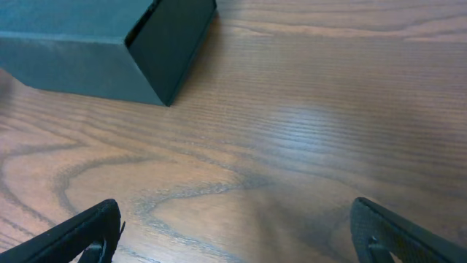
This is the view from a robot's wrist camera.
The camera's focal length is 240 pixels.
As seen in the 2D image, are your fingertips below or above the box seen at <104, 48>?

below

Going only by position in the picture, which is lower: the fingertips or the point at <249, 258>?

the point at <249, 258>

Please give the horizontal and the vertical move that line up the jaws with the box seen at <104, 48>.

left by 4.0 inches / up by 2.1 inches

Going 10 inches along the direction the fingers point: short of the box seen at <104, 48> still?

no

